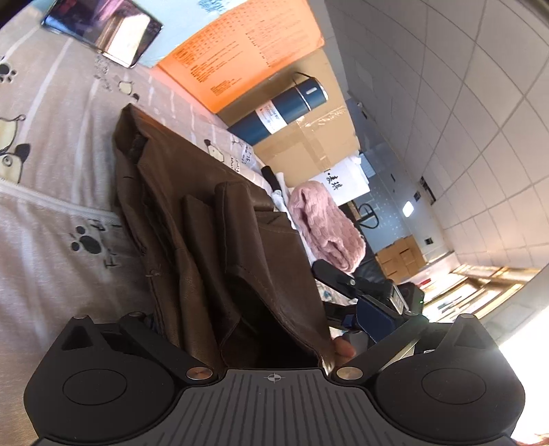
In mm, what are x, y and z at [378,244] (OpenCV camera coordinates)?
(2150, 186, 5026)

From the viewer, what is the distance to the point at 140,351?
2.83 inches

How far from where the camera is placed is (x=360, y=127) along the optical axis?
500.1 centimetres

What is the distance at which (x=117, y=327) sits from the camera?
0.08 m

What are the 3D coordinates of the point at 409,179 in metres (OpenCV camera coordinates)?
(2.844, -1.180, 4.808)

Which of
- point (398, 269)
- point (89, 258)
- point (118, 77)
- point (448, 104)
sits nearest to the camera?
point (89, 258)

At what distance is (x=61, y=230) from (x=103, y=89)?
151 mm

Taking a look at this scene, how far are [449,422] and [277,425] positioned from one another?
39mm

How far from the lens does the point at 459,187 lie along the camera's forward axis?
280.7 cm

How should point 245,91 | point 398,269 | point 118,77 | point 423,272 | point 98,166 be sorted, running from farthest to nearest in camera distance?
1. point 423,272
2. point 398,269
3. point 245,91
4. point 118,77
5. point 98,166

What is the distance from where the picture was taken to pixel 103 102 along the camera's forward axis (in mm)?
157

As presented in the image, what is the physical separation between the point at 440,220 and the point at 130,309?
5.08 meters

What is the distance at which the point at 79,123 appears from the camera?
12.6cm

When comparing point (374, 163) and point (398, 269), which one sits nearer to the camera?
point (398, 269)

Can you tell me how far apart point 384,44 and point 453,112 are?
49.11 inches

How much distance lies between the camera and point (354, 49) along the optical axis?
3.17 meters

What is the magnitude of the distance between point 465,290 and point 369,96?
12.066 ft

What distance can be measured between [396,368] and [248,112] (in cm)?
52.4

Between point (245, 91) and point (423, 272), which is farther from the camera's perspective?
point (423, 272)

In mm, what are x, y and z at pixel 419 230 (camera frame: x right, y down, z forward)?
(3073, -101, 4833)

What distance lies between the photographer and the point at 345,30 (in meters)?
2.91

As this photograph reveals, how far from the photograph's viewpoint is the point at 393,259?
3631 mm

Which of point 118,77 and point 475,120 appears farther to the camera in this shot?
point 475,120
